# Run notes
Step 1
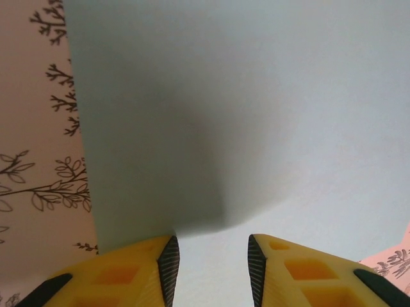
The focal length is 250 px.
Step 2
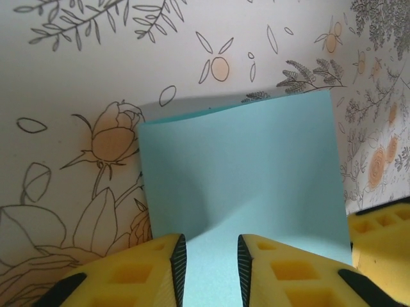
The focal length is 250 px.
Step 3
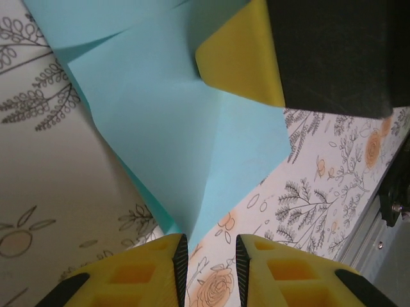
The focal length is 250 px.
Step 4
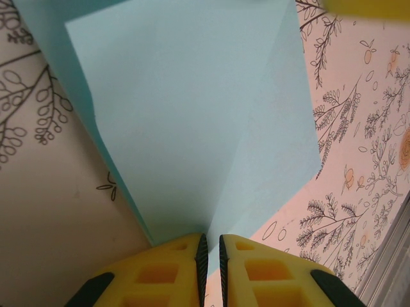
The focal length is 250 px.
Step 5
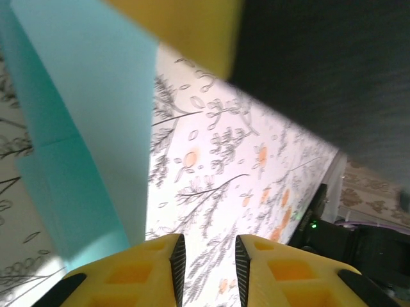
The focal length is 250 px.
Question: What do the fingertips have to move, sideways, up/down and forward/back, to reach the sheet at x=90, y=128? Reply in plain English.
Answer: The move is 4.4 cm to the left, 4.1 cm up and 1.4 cm forward.

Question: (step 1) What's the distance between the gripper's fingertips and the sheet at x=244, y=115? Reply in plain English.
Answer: I estimate 4.9 cm.

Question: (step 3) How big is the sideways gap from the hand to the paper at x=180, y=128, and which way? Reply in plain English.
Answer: 1.3 cm to the left, approximately.

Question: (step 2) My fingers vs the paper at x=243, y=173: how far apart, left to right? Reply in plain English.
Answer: That's 1.4 cm to the right.

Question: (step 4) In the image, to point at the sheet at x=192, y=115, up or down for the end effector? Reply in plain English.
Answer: Head up to aim at the sheet at x=192, y=115.

